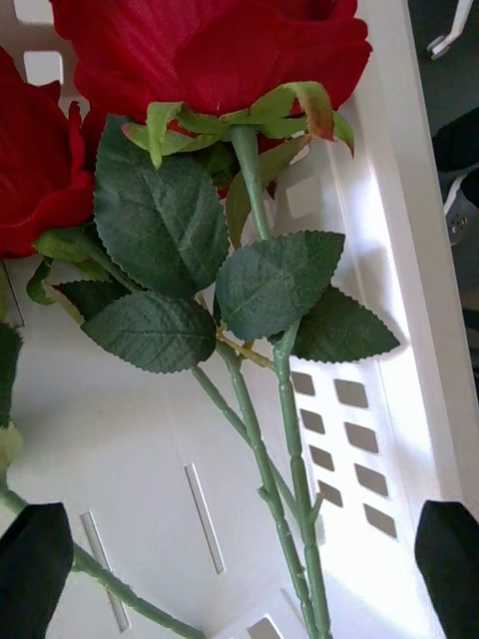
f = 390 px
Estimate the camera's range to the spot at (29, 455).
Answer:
0.198 m
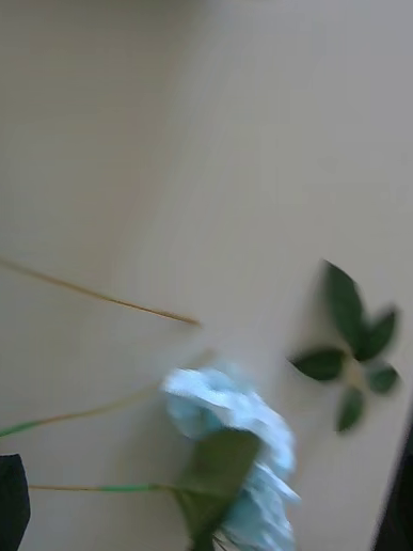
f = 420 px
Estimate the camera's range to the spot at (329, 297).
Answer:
0.354 m
